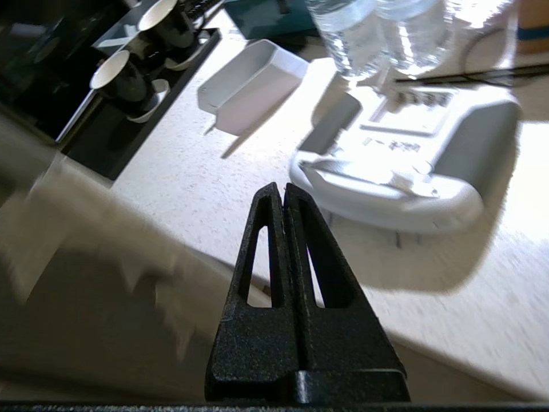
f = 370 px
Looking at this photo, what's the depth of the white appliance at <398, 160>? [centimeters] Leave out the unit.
33.8
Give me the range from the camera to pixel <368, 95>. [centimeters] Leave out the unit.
43.0
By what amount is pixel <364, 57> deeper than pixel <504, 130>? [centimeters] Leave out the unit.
14.1
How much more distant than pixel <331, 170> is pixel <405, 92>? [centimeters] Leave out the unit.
5.5
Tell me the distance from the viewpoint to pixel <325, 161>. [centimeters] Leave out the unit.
37.1
